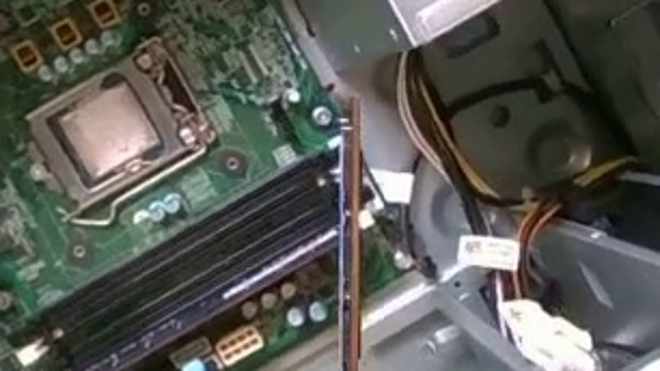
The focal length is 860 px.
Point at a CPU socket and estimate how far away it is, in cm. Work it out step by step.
Location: (119, 132)
Edges: (55, 176), (191, 93)
Apparent size = sqrt((191 - 55)**2 + (176 - 93)**2) = 159 px
Actual size ~ 6.7 cm
Depth = focal length * actual size / apparent size = 860 * 6.7 / 159 = 36.2 cm
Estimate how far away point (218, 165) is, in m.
0.367
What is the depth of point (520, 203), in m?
0.364
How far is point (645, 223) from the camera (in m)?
0.288
